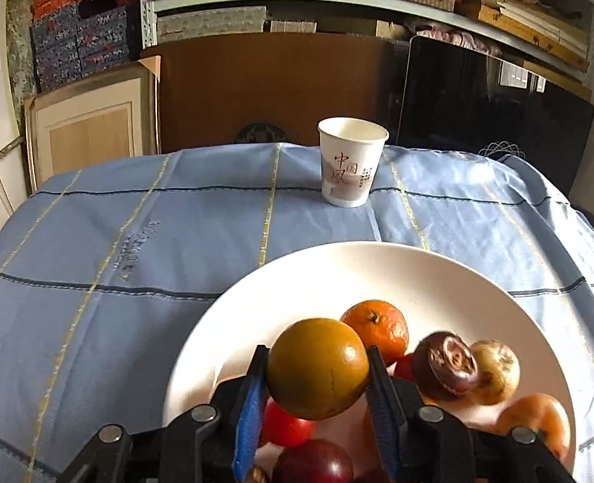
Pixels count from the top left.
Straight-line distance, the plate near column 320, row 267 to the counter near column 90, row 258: 23.5 centimeters.
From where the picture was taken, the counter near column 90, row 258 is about 27.4 centimeters away.
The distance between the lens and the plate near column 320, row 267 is 22.9 centimeters.
